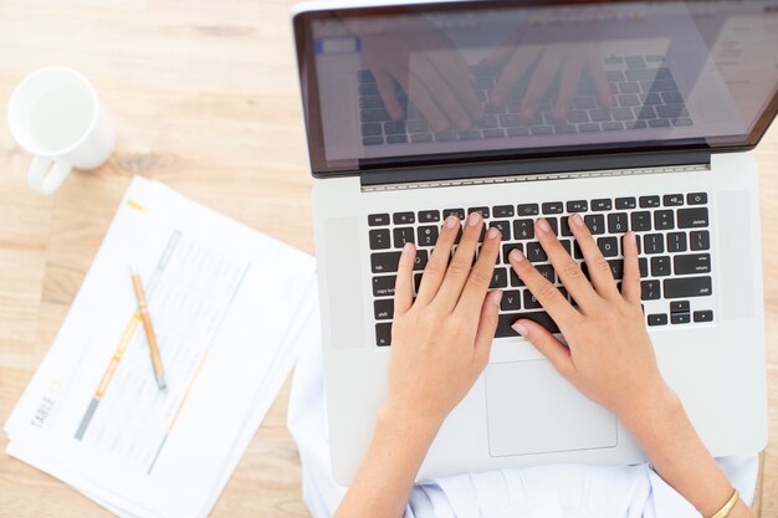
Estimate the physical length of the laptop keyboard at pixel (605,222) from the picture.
281 millimetres
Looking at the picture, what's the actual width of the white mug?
88 millimetres
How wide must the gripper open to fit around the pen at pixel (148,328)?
8 millimetres
